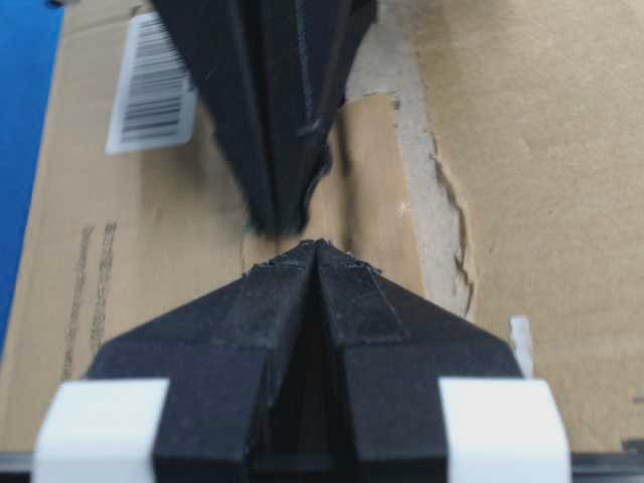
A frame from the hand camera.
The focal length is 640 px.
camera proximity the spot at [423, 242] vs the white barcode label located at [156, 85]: spot at [423, 242]
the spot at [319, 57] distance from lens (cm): 10.9
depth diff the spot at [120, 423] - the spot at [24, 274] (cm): -9.4
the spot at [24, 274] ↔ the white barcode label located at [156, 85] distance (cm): 5.9
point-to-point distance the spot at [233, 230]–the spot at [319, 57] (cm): 4.9
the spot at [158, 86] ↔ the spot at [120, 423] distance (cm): 12.4
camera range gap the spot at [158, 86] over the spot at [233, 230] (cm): 2.5
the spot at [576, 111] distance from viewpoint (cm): 13.4
